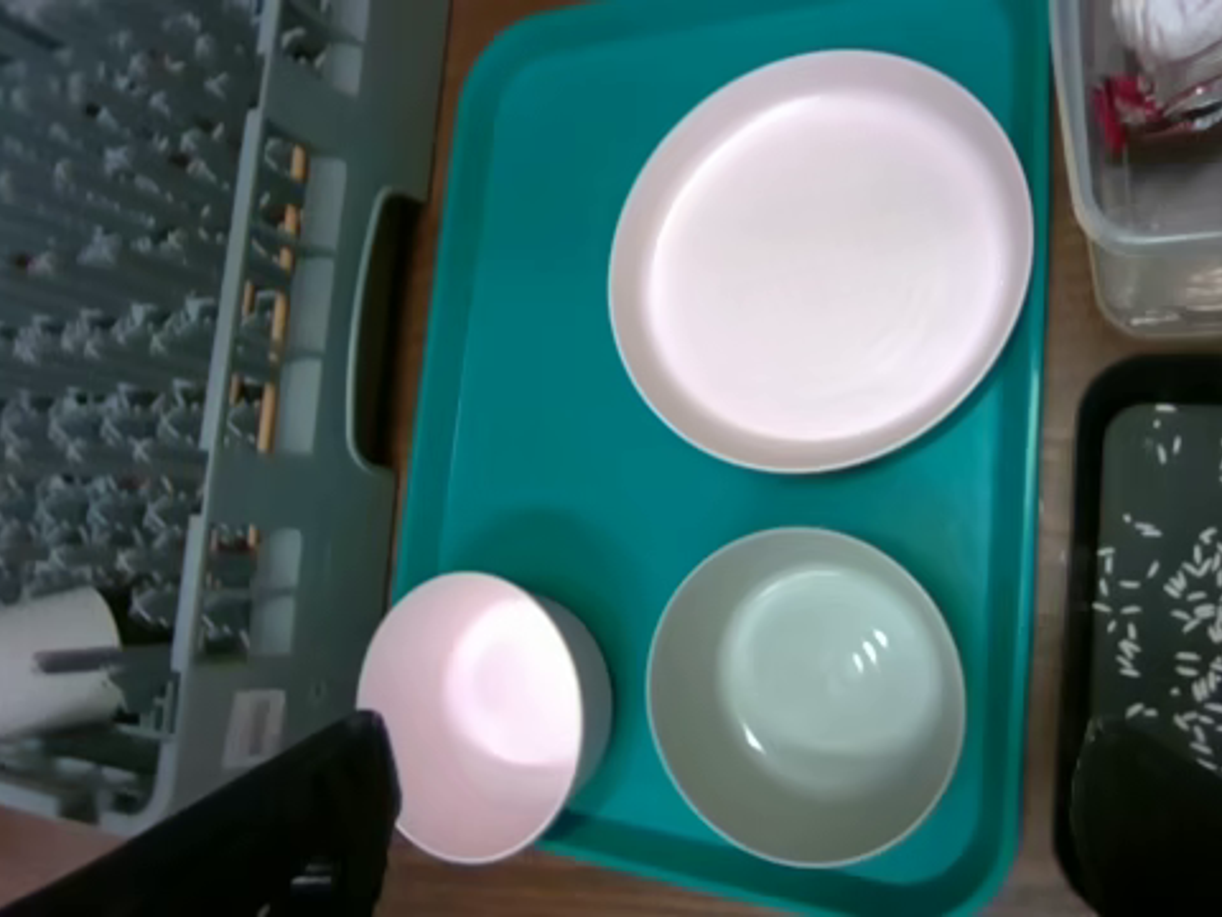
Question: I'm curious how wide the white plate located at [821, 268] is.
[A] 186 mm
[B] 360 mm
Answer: [A] 186 mm

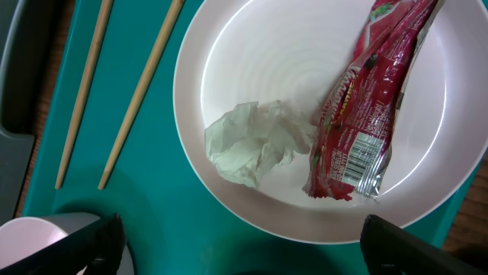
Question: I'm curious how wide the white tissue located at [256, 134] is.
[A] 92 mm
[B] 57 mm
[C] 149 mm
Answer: [B] 57 mm

